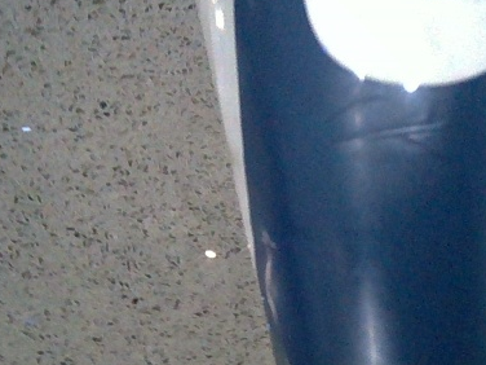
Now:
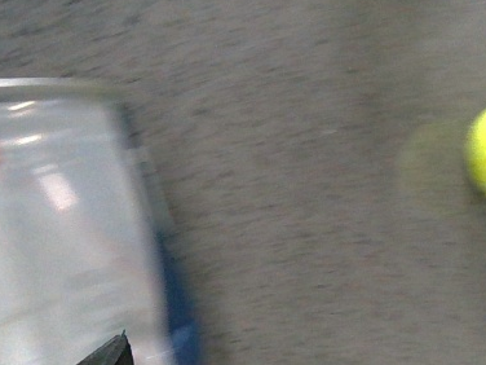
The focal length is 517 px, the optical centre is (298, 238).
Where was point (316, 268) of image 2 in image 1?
hidden
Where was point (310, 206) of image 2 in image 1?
hidden
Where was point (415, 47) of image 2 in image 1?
out of view
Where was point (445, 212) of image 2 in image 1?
out of view
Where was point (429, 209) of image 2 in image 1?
out of view
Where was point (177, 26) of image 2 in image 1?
out of view
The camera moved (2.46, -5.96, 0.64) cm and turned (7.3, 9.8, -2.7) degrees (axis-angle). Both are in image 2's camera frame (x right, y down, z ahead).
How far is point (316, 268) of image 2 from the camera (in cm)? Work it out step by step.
Match in image 1: hidden, so can't triangulate
Depth ≈ 26.7 cm
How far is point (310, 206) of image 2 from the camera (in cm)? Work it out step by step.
Match in image 1: hidden, so can't triangulate
Depth ≈ 26.8 cm
